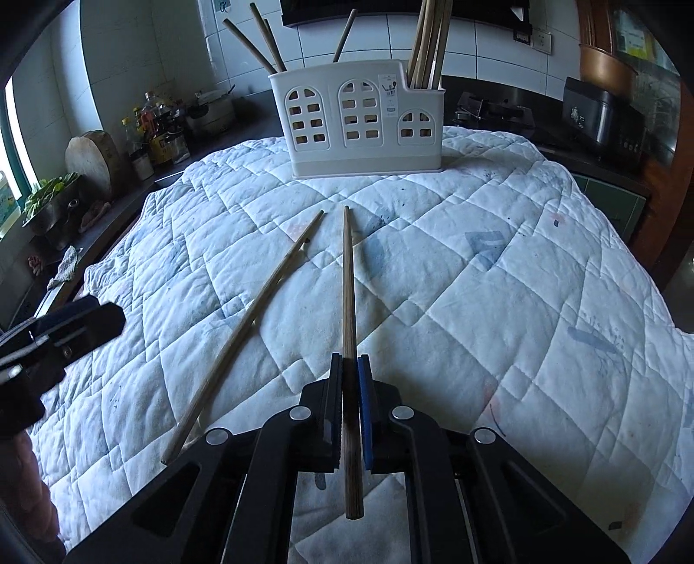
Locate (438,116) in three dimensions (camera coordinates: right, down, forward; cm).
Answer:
(10.4, -20.1, 23.8)

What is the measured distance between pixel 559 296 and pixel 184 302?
29.5 centimetres

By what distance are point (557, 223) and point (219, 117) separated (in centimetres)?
104.6

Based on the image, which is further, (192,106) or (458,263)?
(192,106)

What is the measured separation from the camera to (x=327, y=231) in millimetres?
227

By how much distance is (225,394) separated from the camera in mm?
139

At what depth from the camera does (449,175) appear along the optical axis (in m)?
0.280

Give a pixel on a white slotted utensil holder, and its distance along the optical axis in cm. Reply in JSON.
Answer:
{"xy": [357, 126], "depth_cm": 25.4}

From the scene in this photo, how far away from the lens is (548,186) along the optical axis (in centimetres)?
25.6

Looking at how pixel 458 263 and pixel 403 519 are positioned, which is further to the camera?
pixel 458 263

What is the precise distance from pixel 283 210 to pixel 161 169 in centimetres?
76.1

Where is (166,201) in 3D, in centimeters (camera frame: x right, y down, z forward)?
(-30.6, -15.9, 36.1)

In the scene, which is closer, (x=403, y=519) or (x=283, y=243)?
(x=403, y=519)

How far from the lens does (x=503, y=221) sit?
0.214 m

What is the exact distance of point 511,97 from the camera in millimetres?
670

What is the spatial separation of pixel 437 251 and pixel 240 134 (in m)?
0.815

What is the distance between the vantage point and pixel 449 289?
0.172 m

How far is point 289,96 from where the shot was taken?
23.2 cm

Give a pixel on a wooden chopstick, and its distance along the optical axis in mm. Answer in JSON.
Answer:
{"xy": [347, 277], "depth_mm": 169}
